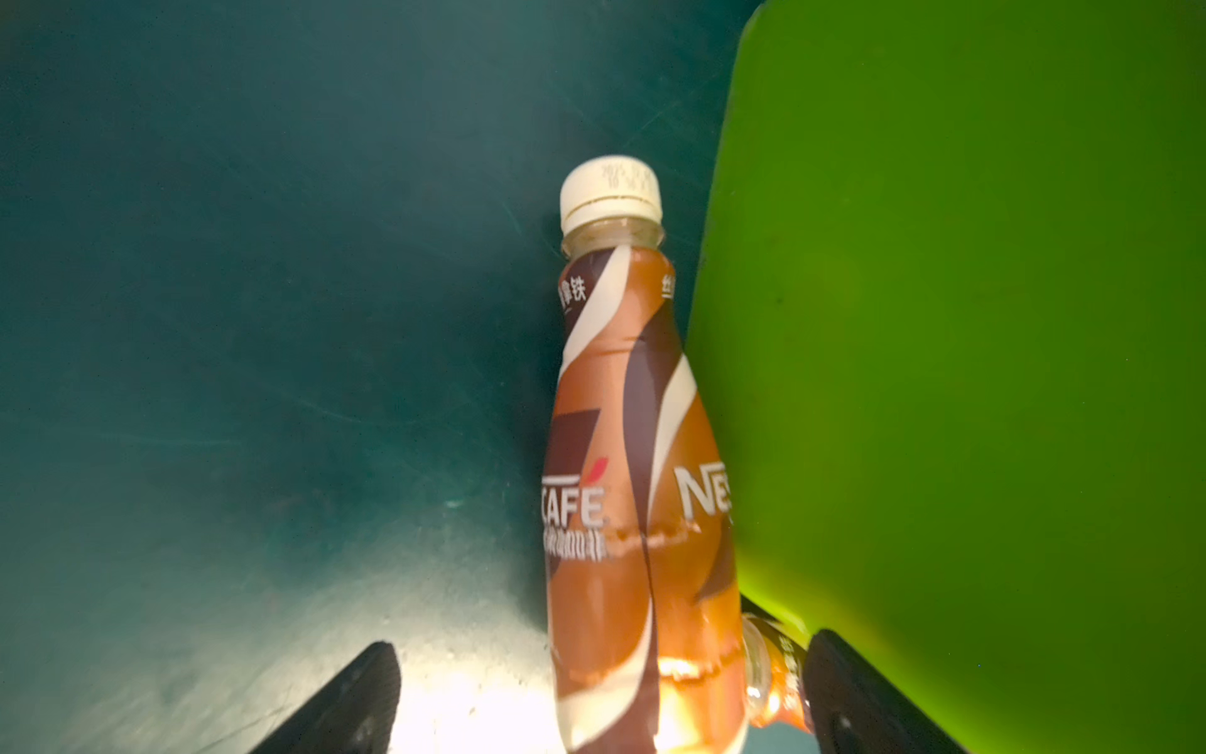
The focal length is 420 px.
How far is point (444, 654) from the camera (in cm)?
14.1
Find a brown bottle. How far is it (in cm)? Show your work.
Location: (634, 491)
Edge pixels: (545, 465), (717, 450)
Size in pixels = sqrt((717 - 545)^2 + (465 - 450)^2) = 173 px
Actual size ≈ 4.8 cm
Depth = focal length * actual size / size in pixels = 420 * 4.8 / 173 = 11.7 cm
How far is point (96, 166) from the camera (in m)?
0.10
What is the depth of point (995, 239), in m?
0.08
